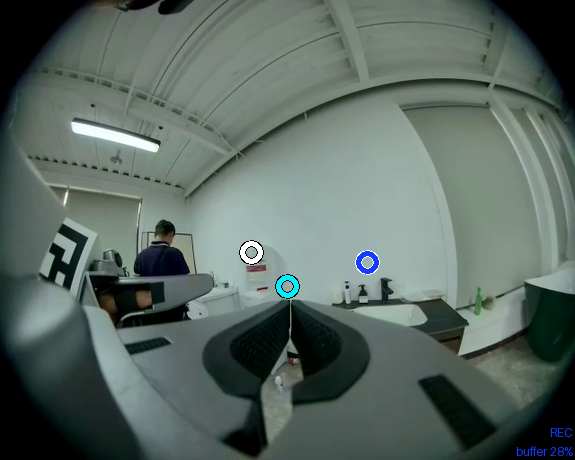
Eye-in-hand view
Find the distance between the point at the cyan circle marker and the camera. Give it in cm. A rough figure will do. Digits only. 128
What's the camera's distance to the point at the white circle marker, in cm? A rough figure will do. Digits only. 125
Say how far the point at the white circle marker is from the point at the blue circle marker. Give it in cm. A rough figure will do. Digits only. 101
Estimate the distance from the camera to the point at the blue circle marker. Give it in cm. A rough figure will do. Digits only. 94
